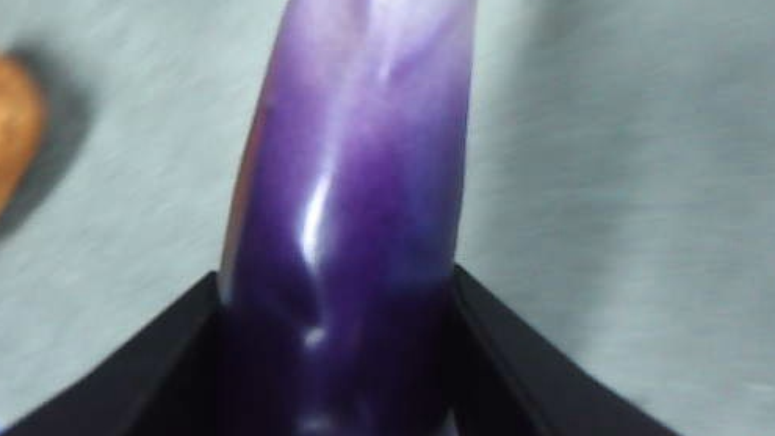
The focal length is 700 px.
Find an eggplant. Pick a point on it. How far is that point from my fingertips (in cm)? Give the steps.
Where the fingertips would meet: pixel (334, 293), depth ≈ 12.3 cm
Eggplant: pixel (335, 275), depth ≈ 8.7 cm
Forward = object depth - fingertip depth = 8.7 - 12.3 = -3.6 cm
Right of the fingertips ≈ 0.0 cm
Down from the fingertips ≈ -1.1 cm
Total distance = √(forward² + right² + down²) = √((-3.6)² + 0.0² + (-1.1)²) = 3.8 cm
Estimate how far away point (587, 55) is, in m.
0.293
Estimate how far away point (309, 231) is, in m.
0.088
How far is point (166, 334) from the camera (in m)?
0.095
